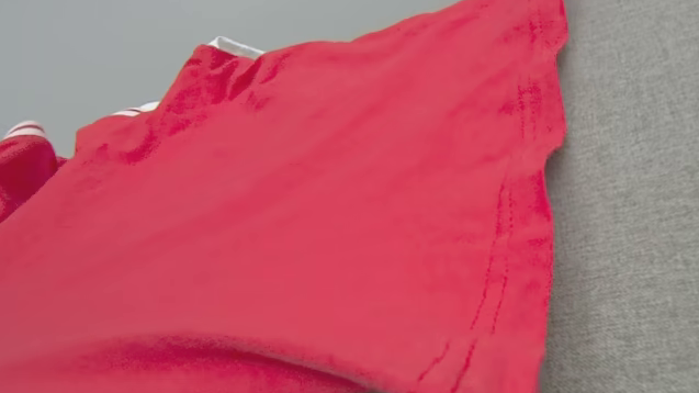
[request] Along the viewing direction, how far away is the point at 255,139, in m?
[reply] Approx. 0.321 m
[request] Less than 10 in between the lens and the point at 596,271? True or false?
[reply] True
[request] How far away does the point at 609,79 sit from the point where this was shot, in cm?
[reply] Approx. 21.4 cm
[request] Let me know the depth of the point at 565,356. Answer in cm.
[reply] Approx. 13.4 cm
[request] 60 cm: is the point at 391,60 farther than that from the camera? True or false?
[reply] False
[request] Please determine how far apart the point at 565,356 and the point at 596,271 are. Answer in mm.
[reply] Approx. 29 mm
